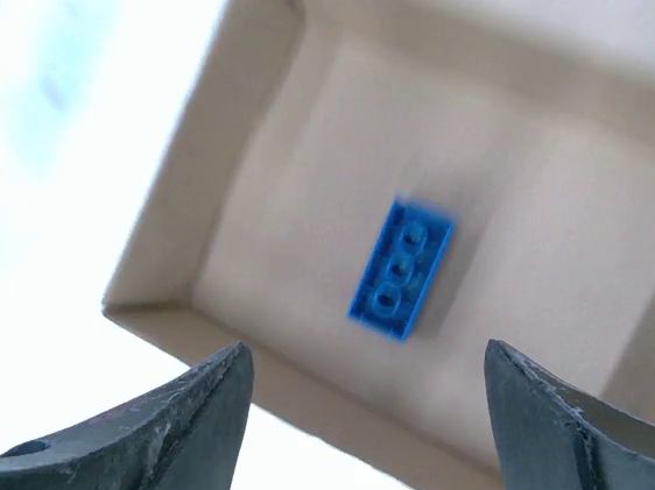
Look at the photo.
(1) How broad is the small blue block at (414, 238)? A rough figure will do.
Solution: roughly 35 millimeters
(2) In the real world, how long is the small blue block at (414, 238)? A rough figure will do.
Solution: roughly 66 millimeters
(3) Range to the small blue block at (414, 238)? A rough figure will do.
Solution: roughly 252 millimeters
